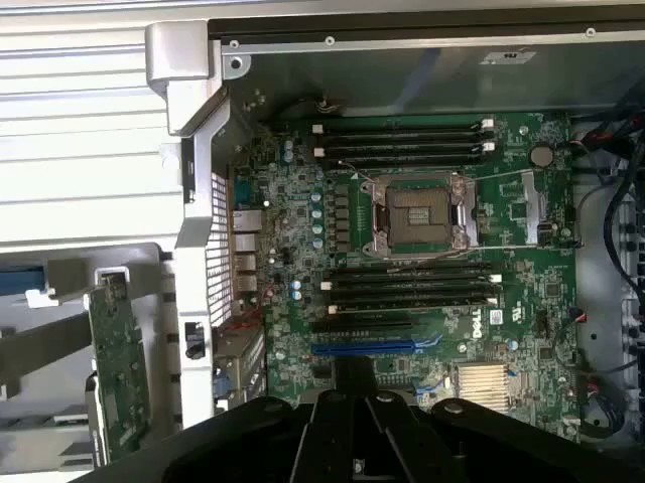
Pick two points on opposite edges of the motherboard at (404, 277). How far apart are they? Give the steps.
Actual span ≈ 24.7 cm
Edges: (402, 117), (406, 391)
Apparent span = √((406 - 402)² + (391 - 117)²) = 274 px
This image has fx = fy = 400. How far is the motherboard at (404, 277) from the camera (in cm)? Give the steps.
Distance = focal length × actual span / apparent span = 400 × 24.7 / 274 = 36.1 cm
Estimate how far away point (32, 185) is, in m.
0.38
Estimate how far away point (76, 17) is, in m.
0.37
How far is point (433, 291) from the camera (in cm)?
35.2
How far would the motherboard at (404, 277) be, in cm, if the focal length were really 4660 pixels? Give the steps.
Distance = focal length × actual span / apparent span = 4660 × 24.7 / 274 = 420.1 cm
